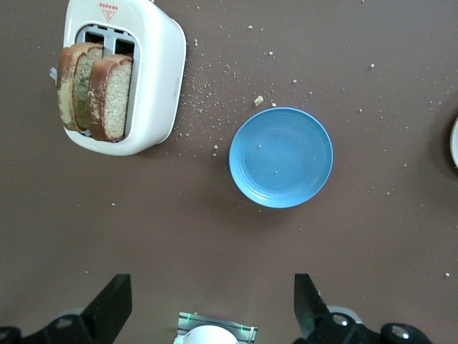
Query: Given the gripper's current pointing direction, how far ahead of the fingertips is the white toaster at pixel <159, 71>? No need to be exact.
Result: Approximately 24 cm.
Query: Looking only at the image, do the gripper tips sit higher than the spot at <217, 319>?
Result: Yes.
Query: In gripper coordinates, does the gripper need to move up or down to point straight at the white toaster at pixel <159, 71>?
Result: The gripper should go up.
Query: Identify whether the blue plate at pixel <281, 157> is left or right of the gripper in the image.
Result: The answer is right.
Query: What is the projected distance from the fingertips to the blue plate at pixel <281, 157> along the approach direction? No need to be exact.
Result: It's 39 cm.
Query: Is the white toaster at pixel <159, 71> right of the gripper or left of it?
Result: Looks like left.
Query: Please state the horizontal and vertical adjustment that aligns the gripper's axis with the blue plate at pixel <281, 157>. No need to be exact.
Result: Shift 11 cm to the right and 6 cm up.
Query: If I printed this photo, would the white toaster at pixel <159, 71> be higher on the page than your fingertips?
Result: Yes.
